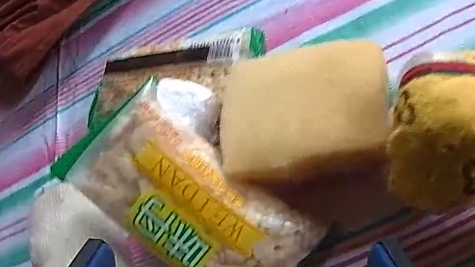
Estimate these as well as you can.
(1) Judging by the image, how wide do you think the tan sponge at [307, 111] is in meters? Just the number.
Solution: 0.067
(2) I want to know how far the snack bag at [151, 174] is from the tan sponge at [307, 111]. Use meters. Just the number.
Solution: 0.065
